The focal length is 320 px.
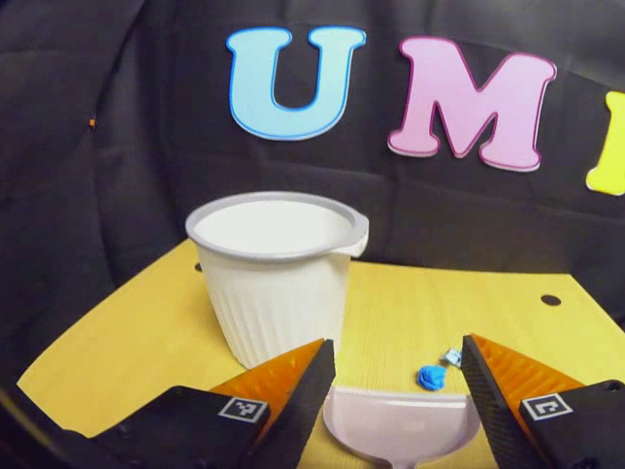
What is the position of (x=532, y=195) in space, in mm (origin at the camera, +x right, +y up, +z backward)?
(486, 94, -562)

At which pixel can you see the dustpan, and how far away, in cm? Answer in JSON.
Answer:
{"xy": [401, 428], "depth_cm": 32.5}

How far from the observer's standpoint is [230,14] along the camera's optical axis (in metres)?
0.504

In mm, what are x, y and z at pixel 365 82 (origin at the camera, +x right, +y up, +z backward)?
(90, 341, -540)

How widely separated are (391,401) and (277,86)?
26.39 inches

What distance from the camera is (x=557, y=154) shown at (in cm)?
49.4

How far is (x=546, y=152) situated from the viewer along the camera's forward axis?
50.1 centimetres

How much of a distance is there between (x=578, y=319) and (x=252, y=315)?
0.672 meters

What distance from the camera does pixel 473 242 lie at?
65.9cm

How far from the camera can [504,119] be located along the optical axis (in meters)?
0.496

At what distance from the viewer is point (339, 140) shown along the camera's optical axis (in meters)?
0.613

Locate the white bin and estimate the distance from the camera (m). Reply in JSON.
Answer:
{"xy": [277, 273], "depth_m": 0.318}

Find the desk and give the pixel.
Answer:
(141,341)

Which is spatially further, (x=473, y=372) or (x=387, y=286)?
(x=387, y=286)

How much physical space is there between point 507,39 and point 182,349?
896 mm

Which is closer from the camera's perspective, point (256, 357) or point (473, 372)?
point (473, 372)

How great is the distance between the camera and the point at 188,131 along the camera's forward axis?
0.668 meters

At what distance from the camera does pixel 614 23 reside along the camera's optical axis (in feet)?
0.896

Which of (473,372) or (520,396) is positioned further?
(473,372)

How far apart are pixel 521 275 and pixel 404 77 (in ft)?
2.083
